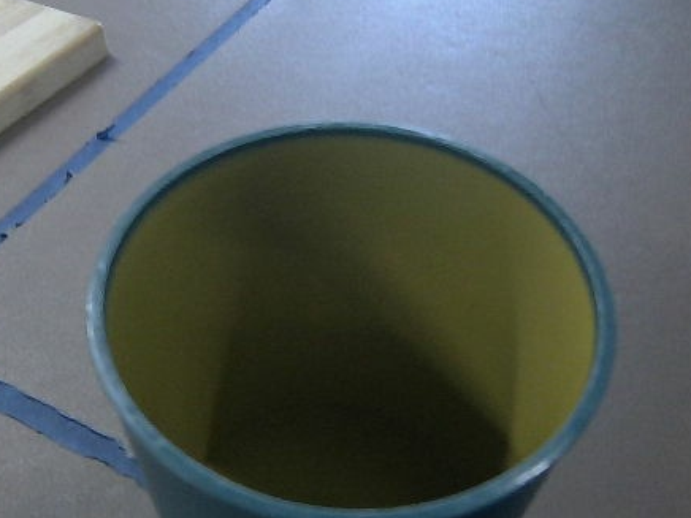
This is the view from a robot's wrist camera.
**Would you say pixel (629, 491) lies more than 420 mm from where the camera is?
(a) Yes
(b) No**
b

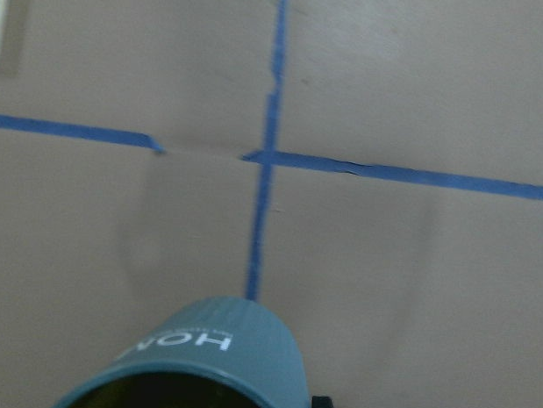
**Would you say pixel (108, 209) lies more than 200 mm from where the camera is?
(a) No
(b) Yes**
b

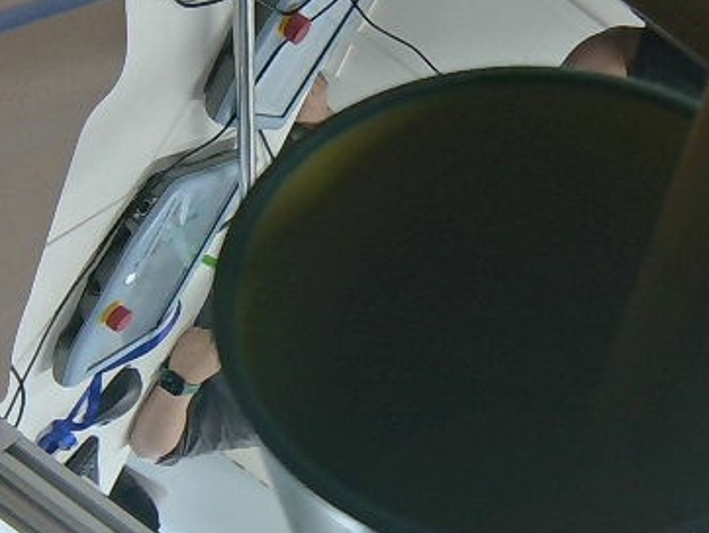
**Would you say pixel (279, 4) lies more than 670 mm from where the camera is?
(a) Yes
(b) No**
a

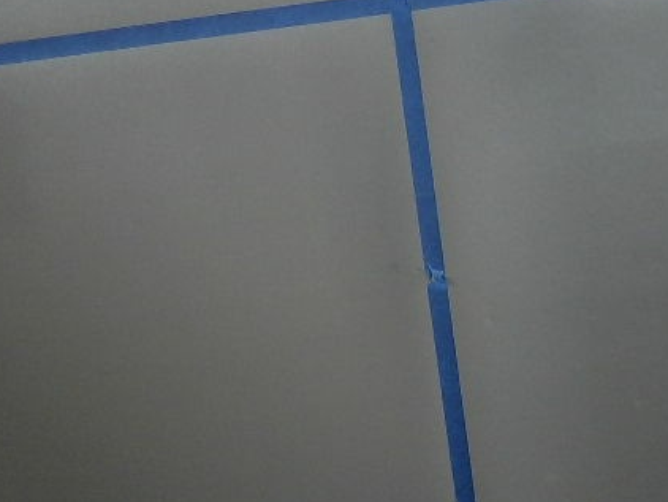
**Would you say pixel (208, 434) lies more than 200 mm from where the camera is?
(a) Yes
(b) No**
a

